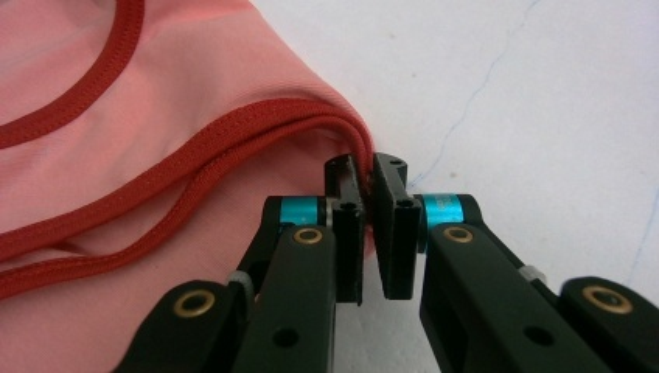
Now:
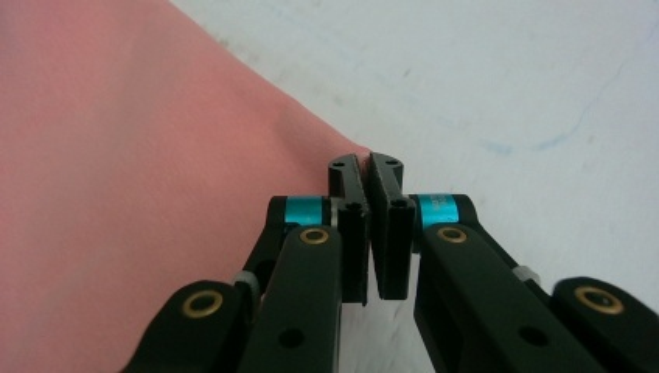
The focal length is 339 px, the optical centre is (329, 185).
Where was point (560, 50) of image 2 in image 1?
[423, 51]
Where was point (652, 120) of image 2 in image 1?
[521, 136]
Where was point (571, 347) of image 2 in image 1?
on the gripper
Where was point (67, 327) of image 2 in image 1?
out of view
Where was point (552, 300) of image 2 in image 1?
on the gripper
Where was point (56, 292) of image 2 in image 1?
out of view
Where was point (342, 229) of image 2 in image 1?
on the gripper
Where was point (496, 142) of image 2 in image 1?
hidden
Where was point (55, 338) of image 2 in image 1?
out of view
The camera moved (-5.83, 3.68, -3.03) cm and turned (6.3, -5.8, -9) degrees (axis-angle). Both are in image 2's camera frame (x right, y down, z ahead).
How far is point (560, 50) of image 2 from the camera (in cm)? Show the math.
Match in image 1: (423, 51)
Lens distortion: small
Without the rotation = (423, 51) rotated by (-6.3, 5.8, 9) degrees = (474, 107)
Parallax in x = 474 - 560 = -86 px
Pixels from centre = 474 - 329 = 145 px
Depth = (focal length × move right - pixels from centre × move ahead) / parallax = (339 × (-5.83) - 145 × (-3.03)) / (-86) = (-1976.37 - (-439.35)) / (-86) = -1537.02 / (-86) = 17.9 cm
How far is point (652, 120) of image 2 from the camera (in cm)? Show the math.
Match in image 1: (521, 136)
Lens distortion: small
Without the rotation = (521, 136) rotated by (-6.3, 5.8, 9) degrees = (571, 207)
Parallax in y = 207 - 120 = 87 px
Pixels from centre = 207 - 185 = 22 px
Depth = (focal length × move down - pixels from centre × move ahead) / parallax = (339 × 3.68 - 22 × (-3.03)) / 87 = (1247.52 - (-66.66)) / 87 = 1314.18 / 87 = 15.1 cm
